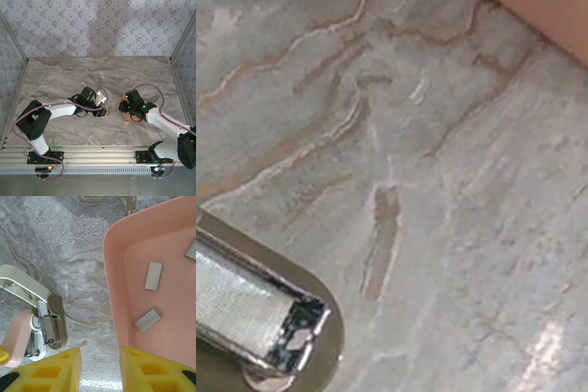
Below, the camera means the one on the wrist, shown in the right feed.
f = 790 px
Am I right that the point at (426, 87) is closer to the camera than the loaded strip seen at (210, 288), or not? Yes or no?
no
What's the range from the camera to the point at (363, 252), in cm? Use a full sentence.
The point at (363, 252) lies at roughly 16.3 centimeters from the camera.
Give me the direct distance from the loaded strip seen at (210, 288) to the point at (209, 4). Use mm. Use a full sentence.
The vector from the loaded strip seen at (210, 288) to the point at (209, 4) has a length of 63 millimeters.
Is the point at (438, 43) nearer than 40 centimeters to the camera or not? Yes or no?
yes
